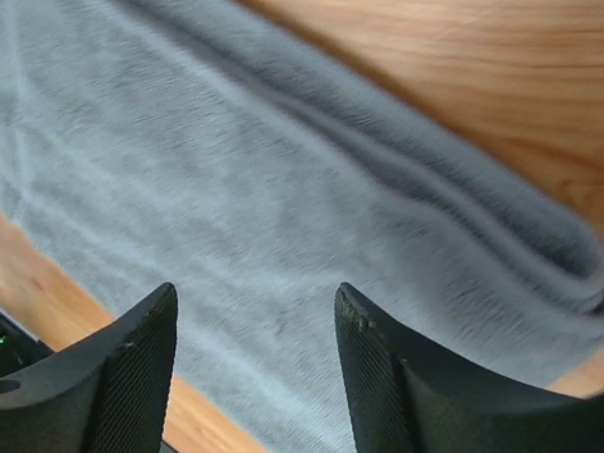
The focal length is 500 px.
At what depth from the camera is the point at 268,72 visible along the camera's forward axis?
5.97 inches

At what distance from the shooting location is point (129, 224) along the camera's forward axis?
0.22 metres

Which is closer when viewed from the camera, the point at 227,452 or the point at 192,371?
the point at 192,371

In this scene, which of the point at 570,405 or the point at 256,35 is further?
the point at 256,35

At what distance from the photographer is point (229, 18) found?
149 mm

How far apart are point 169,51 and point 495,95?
0.329 ft

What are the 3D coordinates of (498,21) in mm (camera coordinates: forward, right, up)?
(115, 44, 46)

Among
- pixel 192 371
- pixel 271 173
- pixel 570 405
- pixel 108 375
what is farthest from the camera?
pixel 192 371

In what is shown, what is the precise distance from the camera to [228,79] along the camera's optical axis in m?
0.15

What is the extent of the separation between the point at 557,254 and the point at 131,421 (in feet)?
0.36

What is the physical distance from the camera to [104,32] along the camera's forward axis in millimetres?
171

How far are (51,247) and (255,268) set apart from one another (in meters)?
0.15

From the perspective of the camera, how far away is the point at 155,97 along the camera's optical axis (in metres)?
0.17

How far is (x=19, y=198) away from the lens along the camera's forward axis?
26.6 centimetres

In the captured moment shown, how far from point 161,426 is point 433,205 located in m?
0.09

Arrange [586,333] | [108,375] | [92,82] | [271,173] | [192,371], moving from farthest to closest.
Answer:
[192,371]
[92,82]
[271,173]
[586,333]
[108,375]

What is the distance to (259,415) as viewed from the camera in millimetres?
245

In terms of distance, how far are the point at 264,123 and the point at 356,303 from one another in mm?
64

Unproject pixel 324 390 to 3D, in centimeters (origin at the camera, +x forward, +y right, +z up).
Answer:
(20.9, 0.9, -6.9)

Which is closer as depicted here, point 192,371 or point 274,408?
point 274,408

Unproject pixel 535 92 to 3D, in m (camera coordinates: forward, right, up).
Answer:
(0.119, 0.054, 0.031)

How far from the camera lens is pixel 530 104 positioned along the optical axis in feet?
0.40

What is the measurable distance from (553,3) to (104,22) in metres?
0.14
